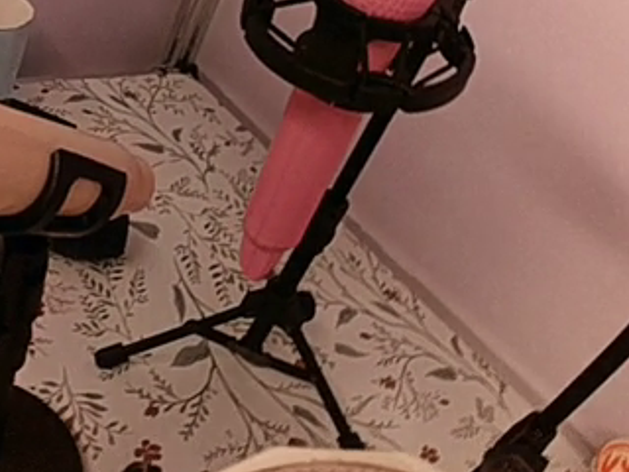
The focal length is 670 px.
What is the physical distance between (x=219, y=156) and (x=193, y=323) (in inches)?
10.94

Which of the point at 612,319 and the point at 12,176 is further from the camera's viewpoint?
the point at 612,319

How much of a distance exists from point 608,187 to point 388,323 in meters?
0.225

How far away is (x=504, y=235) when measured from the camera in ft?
2.000

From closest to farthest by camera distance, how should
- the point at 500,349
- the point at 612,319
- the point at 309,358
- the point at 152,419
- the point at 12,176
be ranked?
the point at 12,176 < the point at 152,419 < the point at 309,358 < the point at 612,319 < the point at 500,349

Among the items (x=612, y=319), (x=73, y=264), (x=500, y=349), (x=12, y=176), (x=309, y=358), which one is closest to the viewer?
(x=12, y=176)

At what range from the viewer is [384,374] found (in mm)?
537

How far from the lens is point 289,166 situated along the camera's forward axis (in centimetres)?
30.0

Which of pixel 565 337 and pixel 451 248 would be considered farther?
pixel 451 248

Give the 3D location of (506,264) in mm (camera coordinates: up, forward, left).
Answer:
(-29, 615, -180)

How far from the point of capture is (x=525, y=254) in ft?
1.965

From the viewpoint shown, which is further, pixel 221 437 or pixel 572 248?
pixel 572 248

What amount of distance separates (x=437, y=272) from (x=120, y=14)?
1.518 feet

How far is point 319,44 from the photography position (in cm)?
25.0

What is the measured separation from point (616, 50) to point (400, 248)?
297 millimetres

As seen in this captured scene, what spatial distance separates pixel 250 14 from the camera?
24.8cm

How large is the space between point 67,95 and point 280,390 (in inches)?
14.55

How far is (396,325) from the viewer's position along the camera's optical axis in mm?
591

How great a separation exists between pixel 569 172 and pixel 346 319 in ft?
0.758

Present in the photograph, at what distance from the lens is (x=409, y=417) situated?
51.3 centimetres

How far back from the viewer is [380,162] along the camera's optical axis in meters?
0.681

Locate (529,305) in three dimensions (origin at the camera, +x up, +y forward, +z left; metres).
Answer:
(-0.068, 0.608, -0.201)

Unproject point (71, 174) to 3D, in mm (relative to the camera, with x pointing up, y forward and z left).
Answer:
(18, 195, 74)
